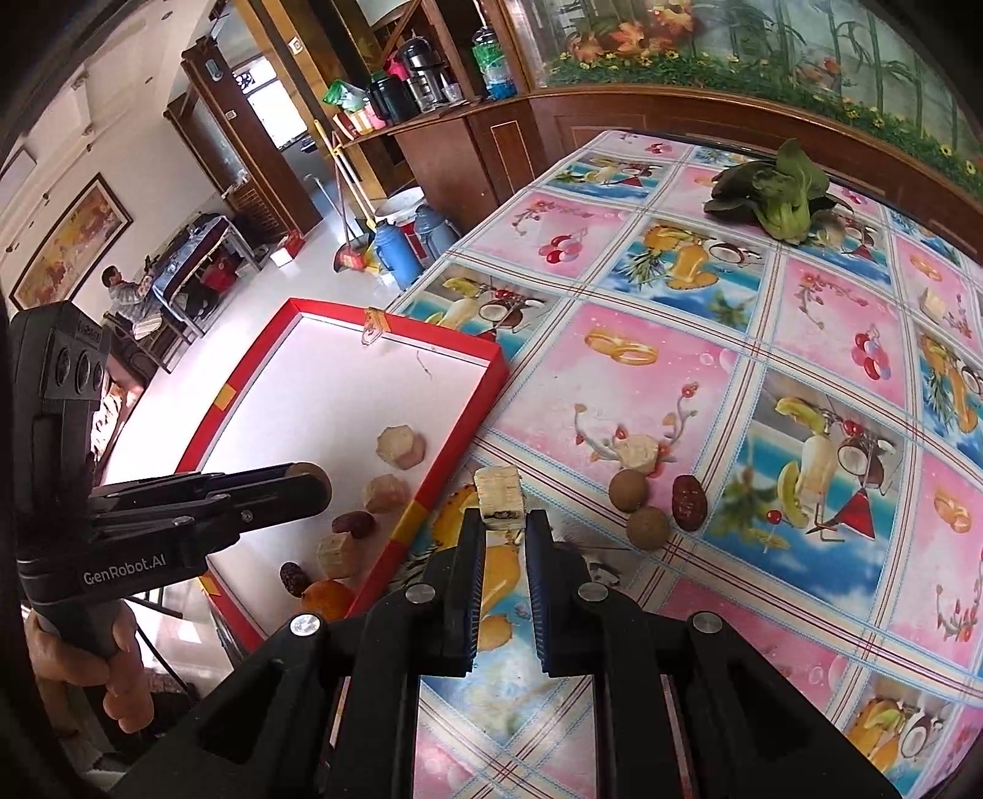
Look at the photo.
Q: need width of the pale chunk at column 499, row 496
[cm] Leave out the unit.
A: 1.4
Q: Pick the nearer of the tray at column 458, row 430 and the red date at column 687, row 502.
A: red date
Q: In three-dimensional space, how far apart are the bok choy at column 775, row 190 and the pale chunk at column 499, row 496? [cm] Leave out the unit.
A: 33.5
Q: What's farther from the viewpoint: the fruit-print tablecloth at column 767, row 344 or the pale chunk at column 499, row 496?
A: fruit-print tablecloth
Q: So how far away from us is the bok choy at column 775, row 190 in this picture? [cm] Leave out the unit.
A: 21.2
